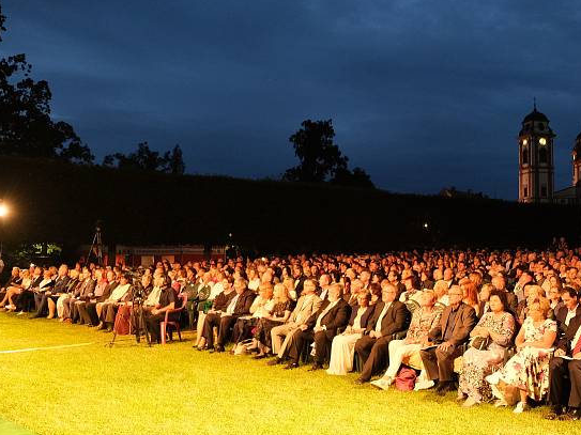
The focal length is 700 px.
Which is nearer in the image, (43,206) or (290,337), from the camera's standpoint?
(290,337)

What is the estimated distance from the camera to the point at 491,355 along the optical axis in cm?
783

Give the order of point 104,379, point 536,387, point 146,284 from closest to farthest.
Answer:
point 536,387
point 104,379
point 146,284

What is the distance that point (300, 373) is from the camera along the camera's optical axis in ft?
31.6

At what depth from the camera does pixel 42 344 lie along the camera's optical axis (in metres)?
12.5

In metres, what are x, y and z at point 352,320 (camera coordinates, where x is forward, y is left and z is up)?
(10.39, -0.93, -1.53)

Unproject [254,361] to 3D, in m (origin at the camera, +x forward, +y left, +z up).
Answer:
(10.59, 0.54, -2.17)

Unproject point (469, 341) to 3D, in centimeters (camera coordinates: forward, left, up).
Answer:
(844, -218, -152)

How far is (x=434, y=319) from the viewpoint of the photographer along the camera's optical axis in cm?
913

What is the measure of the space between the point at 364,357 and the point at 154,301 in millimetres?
5455

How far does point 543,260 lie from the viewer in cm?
1821

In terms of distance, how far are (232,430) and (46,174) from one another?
21.5m

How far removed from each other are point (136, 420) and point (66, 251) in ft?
69.6

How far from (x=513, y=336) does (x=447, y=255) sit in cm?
1492

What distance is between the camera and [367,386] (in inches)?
341

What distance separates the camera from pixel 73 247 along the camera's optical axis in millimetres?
27040

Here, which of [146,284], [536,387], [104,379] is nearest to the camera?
[536,387]

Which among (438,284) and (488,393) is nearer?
(488,393)

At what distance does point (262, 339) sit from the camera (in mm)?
11183

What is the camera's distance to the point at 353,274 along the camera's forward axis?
14.5 meters

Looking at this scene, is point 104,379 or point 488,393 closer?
point 488,393

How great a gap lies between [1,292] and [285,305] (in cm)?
1018

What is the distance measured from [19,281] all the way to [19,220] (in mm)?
7379
